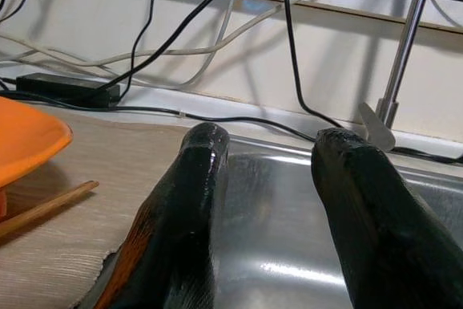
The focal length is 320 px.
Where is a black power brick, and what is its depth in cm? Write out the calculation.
Position in the image: (69, 90)
Edges: (16, 83), (118, 97)
Size in pixels = √((118 - 16)² + (97 - 83)²) = 103 px
True size ≈ 14.3 cm
Depth = focal length × true size / size in pixels = 320 × 14.3 / 103 = 44.4 cm
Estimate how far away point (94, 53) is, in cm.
51.2
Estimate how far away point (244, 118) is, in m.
0.51
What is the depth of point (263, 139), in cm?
46.5
